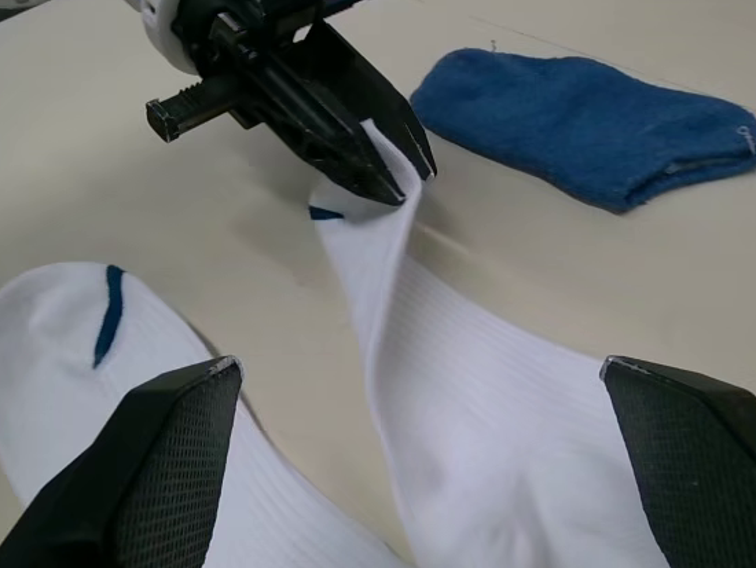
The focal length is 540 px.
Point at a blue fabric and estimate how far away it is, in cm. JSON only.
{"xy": [620, 140], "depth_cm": 25.1}
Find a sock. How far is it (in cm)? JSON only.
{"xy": [516, 488], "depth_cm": 16.3}
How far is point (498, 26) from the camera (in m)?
0.350
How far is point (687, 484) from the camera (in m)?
0.076
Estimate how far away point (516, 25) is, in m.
0.348
